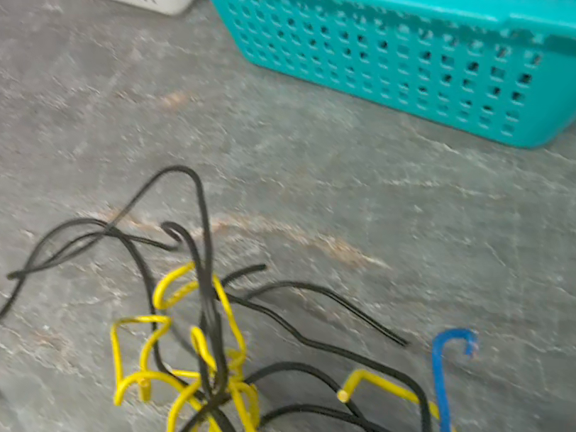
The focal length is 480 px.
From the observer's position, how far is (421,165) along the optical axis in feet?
0.981

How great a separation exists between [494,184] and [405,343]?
0.097m

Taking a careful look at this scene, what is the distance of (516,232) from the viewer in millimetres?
274

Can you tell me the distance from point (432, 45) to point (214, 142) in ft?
0.452

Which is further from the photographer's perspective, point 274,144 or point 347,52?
point 274,144

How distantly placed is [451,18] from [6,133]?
1.055 feet

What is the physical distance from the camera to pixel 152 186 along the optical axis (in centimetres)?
30.7

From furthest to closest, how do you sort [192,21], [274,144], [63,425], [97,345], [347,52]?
[192,21] → [274,144] → [347,52] → [97,345] → [63,425]

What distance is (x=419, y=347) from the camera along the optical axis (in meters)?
0.247

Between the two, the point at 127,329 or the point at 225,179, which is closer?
the point at 127,329

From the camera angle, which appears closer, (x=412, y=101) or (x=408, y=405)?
(x=408, y=405)

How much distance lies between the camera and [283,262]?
0.273 metres

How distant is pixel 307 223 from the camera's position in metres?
0.285

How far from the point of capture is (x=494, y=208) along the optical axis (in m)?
0.282

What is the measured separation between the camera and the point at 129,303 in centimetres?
26.5

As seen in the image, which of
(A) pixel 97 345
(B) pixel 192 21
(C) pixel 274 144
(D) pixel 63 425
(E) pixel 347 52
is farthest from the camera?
(B) pixel 192 21

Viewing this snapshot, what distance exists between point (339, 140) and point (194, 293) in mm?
126

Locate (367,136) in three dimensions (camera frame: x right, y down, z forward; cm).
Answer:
(4.3, -4.5, 31.2)

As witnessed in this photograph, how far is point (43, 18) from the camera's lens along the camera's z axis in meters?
0.426

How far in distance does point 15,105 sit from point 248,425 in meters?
0.317

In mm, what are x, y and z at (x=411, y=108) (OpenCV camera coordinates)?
(66, -58, 306)

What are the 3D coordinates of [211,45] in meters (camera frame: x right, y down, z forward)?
(-0.061, -0.125, 0.373)

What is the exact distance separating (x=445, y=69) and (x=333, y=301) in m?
0.118
